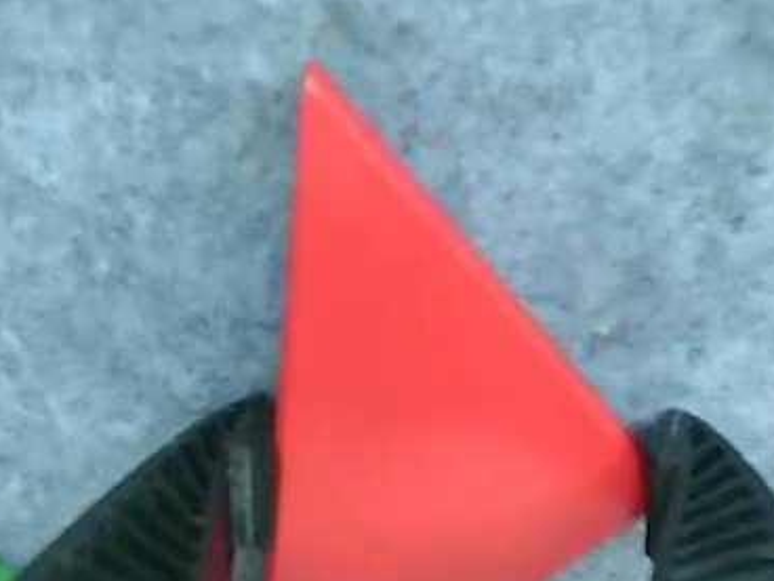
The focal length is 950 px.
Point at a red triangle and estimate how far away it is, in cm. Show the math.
Position in the image: (455, 462)
Opposite edges: (279, 408), (627, 433)
Apparent span = sqrt((627 - 279)**2 + (433 - 408)**2) = 349 px
True span ~ 4.1 cm
Distance = focal length * true span / apparent span = 950 * 4.1 / 349 = 11.2 cm
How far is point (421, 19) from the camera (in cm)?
9.8
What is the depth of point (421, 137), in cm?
10.4
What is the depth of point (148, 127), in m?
0.104
